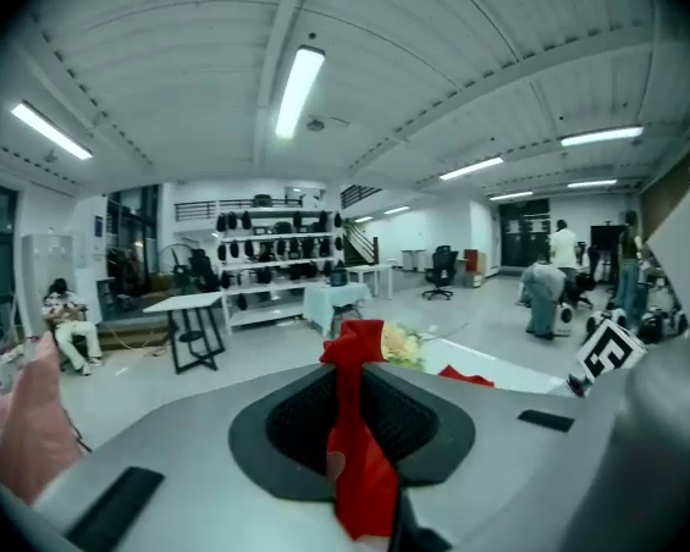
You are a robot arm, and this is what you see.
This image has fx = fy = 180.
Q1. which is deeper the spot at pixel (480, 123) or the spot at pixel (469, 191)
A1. The farther one is the spot at pixel (469, 191).

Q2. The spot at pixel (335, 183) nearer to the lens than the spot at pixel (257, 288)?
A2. no

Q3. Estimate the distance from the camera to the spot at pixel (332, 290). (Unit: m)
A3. That's 2.28 m.

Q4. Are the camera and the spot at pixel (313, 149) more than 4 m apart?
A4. no

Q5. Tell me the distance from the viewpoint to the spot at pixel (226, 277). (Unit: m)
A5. Roughly 2.43 m.

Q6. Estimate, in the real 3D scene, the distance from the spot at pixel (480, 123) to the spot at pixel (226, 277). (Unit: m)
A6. Roughly 4.32 m in a straight line.

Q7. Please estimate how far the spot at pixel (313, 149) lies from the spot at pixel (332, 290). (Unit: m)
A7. They're about 2.43 m apart.

